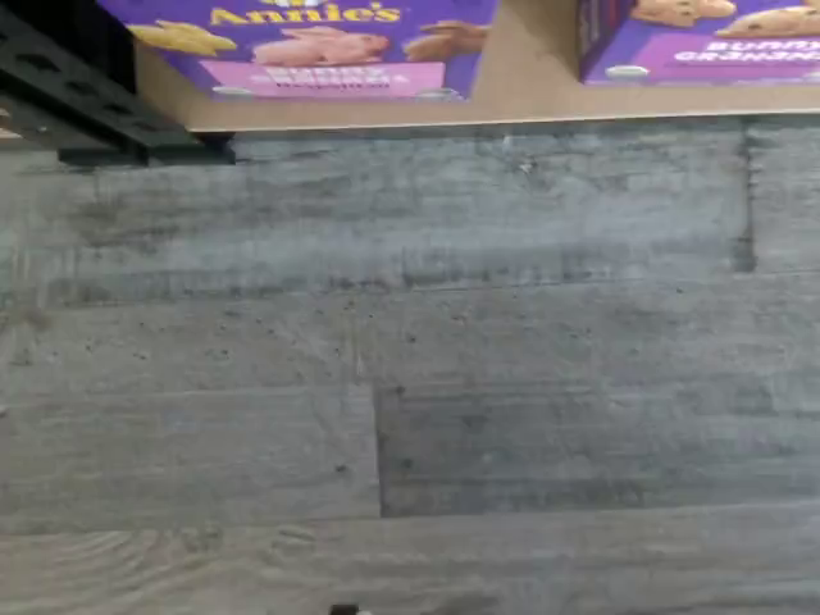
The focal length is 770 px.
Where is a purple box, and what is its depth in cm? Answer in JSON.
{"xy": [240, 48], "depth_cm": 30.8}
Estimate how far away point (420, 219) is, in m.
0.486
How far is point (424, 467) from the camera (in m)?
0.487
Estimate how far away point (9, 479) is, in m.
0.494
